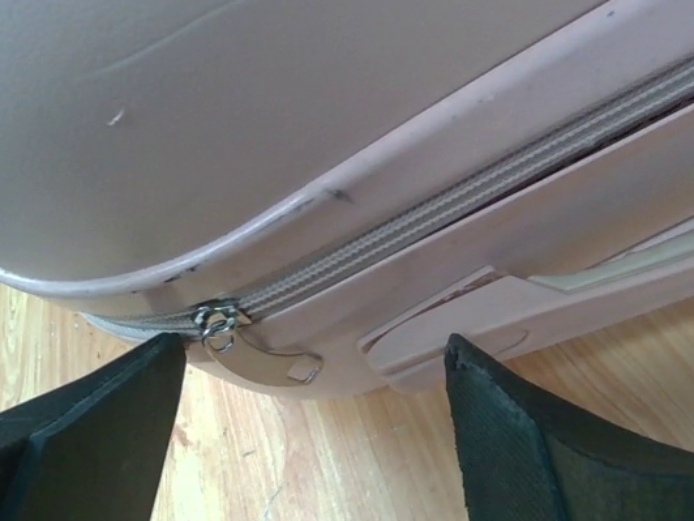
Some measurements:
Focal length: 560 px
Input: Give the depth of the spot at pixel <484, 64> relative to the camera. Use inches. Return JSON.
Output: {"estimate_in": 3.9}
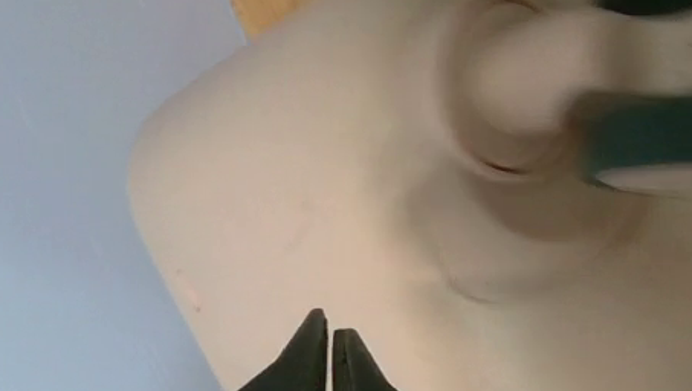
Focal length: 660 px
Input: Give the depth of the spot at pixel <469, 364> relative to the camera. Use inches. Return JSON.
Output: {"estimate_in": 7.5}
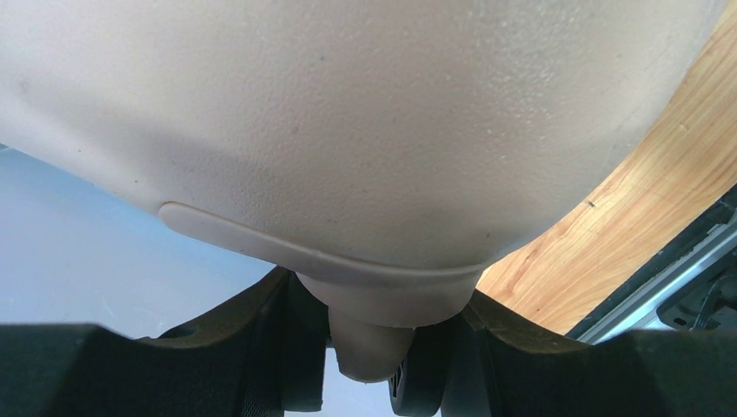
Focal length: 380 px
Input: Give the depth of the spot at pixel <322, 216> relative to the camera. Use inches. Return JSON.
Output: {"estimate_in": 2.6}
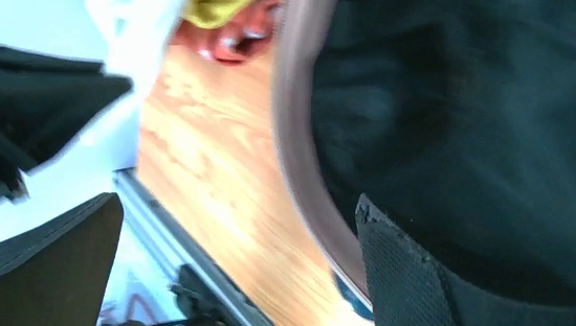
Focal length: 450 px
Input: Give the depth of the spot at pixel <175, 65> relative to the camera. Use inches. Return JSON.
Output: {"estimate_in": 19.5}
